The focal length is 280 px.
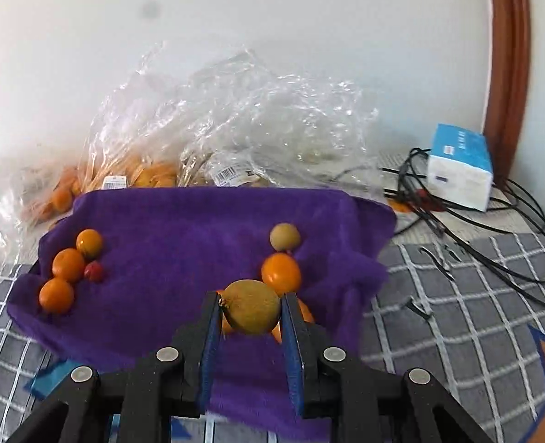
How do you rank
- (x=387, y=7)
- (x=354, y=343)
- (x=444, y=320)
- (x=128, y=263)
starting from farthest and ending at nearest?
1. (x=387, y=7)
2. (x=128, y=263)
3. (x=444, y=320)
4. (x=354, y=343)

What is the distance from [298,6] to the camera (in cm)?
30.6

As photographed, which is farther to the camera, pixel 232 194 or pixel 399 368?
pixel 232 194

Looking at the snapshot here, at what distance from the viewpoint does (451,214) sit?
0.290 metres

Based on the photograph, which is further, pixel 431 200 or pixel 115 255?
pixel 431 200

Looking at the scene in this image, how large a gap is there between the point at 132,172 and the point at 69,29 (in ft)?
0.947

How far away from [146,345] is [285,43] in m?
0.395

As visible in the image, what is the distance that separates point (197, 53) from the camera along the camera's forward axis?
0.343 m

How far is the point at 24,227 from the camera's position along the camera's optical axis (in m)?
0.281

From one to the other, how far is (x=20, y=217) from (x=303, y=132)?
42.6cm

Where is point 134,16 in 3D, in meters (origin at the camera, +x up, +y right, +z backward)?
(0.306, -0.196, -0.299)

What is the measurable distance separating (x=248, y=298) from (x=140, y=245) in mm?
221

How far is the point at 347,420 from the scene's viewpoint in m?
0.051

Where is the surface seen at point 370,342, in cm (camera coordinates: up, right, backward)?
(-8.9, 7.4, -18.9)

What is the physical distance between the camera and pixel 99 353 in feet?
0.517

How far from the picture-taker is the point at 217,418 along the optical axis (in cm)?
15.5

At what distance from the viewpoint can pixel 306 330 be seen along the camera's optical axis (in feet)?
0.292

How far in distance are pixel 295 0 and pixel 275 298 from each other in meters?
0.385

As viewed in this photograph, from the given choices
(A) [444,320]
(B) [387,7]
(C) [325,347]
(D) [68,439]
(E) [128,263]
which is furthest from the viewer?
(B) [387,7]

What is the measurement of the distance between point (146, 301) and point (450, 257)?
0.293 meters

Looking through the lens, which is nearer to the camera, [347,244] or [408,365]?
[408,365]

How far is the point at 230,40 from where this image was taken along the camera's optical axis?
0.335 m

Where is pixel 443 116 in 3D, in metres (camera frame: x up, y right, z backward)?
(0.177, 0.292, -0.393)
